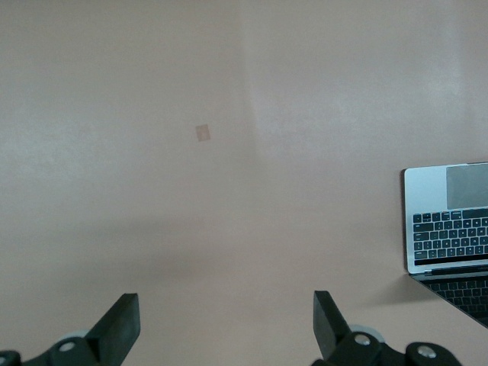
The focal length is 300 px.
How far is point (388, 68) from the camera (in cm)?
55.5
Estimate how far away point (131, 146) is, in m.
0.56
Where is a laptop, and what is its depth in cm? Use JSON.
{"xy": [446, 196], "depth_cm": 57.2}
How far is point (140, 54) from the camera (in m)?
0.54
